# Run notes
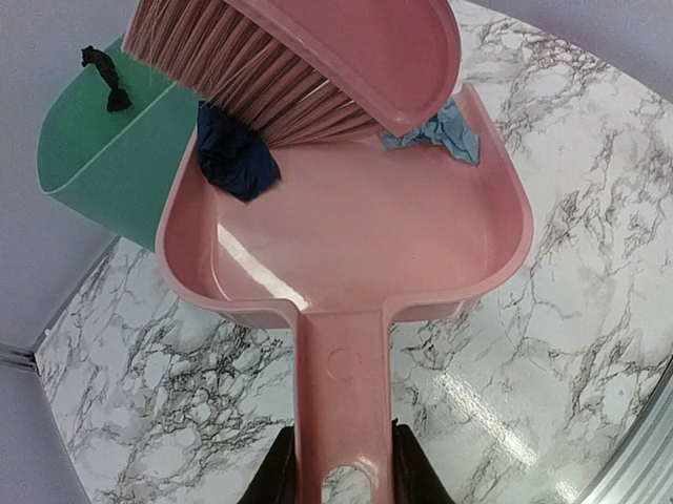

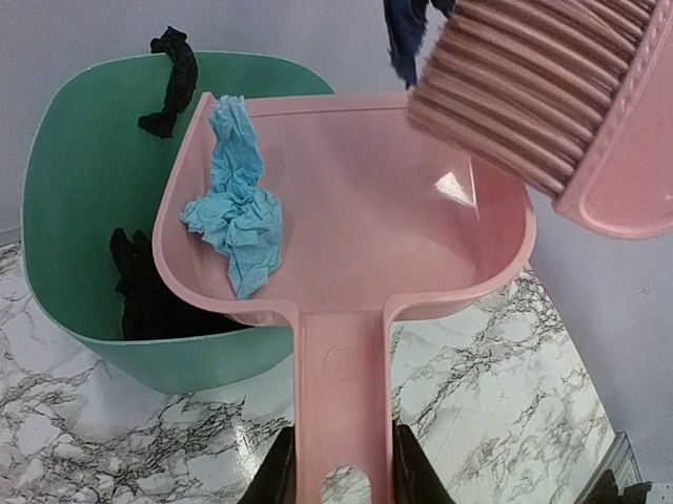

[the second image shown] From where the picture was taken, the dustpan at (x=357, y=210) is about 15cm away.
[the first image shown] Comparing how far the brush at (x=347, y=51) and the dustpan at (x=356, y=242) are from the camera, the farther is the dustpan.
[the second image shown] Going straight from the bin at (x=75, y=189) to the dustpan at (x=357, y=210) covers 21cm.
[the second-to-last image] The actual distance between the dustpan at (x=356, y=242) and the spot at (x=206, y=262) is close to 6cm.
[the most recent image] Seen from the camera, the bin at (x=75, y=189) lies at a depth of 21cm.
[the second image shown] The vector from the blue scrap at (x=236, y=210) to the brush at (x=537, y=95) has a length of 12cm.
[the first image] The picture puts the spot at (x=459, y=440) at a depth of 31cm.
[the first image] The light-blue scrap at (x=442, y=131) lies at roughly 15cm from the camera.
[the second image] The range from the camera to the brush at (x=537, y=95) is 9cm.
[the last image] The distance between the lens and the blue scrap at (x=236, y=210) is 14cm.
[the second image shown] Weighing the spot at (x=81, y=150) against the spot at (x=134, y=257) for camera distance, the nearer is the spot at (x=81, y=150).
